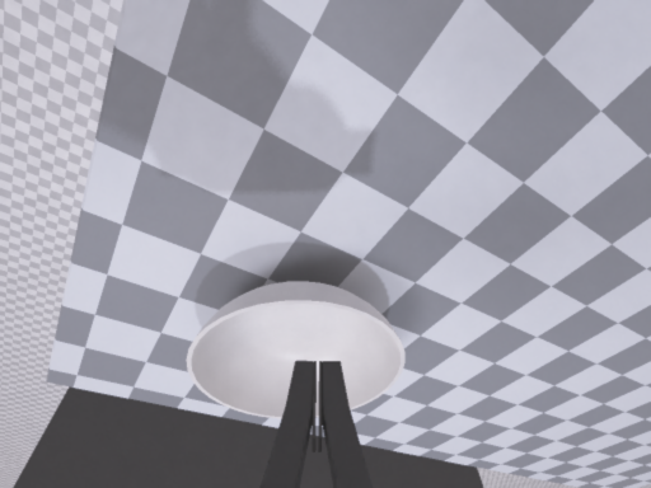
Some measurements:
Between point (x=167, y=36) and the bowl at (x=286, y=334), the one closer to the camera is point (x=167, y=36).
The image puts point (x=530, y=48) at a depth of 16.2 cm.
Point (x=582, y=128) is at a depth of 18.9 cm.
